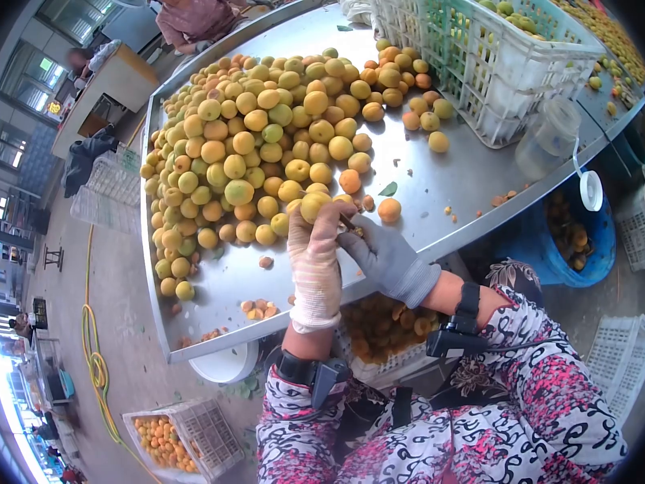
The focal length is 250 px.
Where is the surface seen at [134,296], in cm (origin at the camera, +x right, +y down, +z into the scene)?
(-105.6, 30.8, 107.1)

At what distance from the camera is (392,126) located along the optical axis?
0.461 metres

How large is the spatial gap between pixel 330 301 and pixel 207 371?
0.573 meters

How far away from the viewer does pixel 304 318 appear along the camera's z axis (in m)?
0.264

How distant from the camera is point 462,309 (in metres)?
0.229

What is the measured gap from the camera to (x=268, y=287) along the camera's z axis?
18.12 inches

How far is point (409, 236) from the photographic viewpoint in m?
0.400

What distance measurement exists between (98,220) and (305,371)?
47.05 inches

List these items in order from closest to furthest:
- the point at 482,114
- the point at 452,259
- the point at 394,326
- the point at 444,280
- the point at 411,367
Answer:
the point at 444,280 < the point at 482,114 < the point at 411,367 < the point at 452,259 < the point at 394,326

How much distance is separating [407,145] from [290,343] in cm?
40.6

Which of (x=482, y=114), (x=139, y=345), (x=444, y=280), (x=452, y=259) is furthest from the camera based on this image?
(x=139, y=345)

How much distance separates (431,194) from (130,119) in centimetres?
246.6

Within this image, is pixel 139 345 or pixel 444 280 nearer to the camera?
pixel 444 280

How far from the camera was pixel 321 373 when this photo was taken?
0.825 ft

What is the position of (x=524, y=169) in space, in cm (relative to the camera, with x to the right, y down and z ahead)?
(39.2, -14.0, 34.0)

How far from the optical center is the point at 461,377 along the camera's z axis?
0.310m

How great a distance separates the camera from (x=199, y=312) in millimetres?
486

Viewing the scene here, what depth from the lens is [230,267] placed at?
0.486 m

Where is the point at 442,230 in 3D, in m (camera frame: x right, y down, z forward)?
(0.205, -0.019, 0.386)

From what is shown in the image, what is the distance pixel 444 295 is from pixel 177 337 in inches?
22.11

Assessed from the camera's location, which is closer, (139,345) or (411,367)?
(411,367)

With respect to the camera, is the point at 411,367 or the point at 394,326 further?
the point at 394,326

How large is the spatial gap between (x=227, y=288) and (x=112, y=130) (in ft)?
8.952
